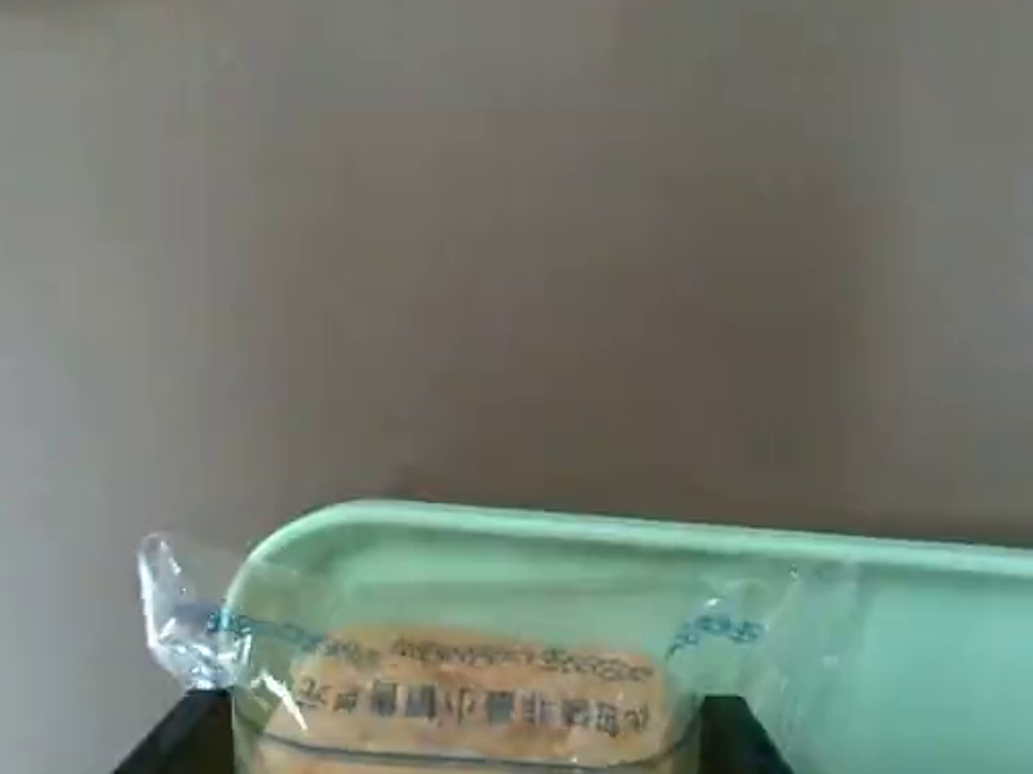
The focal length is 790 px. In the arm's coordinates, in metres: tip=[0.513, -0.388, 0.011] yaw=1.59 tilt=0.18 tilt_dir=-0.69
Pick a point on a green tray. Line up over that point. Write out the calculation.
Green tray: pixel (993, 709)
Where the gripper would land: (473, 703)
Offset right in the picture ~ 0.101 m
Offset up in the picture ~ 0.000 m
Picture right, in the arm's axes = (cos(yaw), sin(yaw)) = (cos(1.59), sin(1.59)) = (-0.019, 1.000)
Picture up, in the arm's axes = (-sin(yaw), cos(yaw)) = (-1.000, -0.019)
Move = offset right * picture right + offset up * picture up = 0.101 * (-0.019, 1.000) + 0.000 * (-1.000, -0.019) = (-0.002, 0.101) m
Target = tip + move = (0.513, -0.388) + (-0.002, 0.101) = (0.511, -0.287) m
Distance to move = sqrt((-0.002)**2 + 0.101**2) = 0.101 m
Lined up before the move (within 0.02 m)? 0.101 >= 0.02, so no
